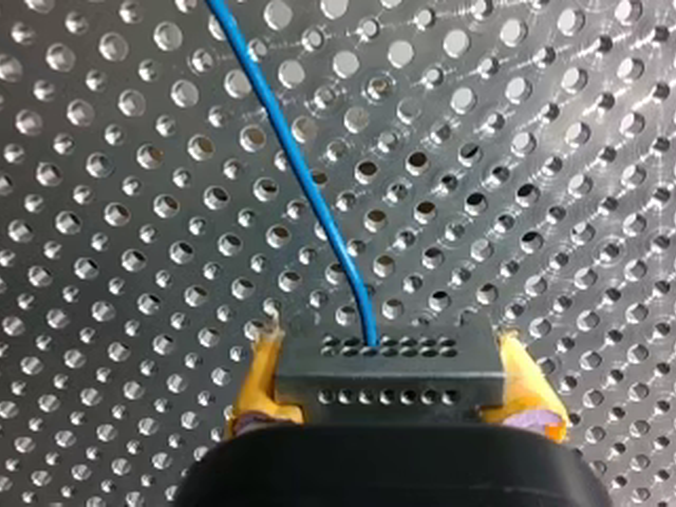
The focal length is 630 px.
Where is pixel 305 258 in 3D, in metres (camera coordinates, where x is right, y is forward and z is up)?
(-0.013, 0.264, -0.002)

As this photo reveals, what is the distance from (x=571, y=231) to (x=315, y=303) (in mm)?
109

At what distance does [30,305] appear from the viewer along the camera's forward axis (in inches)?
11.00

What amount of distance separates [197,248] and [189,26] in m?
0.084

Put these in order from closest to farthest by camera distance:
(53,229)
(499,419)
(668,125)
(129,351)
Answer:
1. (499,419)
2. (668,125)
3. (53,229)
4. (129,351)

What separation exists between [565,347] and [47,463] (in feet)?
0.805

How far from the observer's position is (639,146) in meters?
0.236

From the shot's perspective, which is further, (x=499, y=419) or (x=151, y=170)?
(x=151, y=170)

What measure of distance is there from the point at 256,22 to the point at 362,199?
7.4 centimetres

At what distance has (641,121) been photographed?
234mm

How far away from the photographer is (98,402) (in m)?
0.294

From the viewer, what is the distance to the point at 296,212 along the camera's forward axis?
256mm

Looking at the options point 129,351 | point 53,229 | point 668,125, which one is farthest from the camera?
point 129,351

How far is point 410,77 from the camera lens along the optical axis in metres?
0.232

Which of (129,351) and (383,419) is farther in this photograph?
(129,351)

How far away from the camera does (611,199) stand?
0.246 meters

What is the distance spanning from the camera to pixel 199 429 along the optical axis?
29.6 centimetres

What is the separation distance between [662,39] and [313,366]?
0.613 feet

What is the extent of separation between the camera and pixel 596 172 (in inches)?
9.48

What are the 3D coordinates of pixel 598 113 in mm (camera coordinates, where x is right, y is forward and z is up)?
(97, 233, 52)

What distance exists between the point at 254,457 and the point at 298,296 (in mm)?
188

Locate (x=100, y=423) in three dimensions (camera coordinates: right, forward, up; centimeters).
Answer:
(-10.8, 29.8, -7.8)

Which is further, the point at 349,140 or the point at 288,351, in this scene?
the point at 349,140
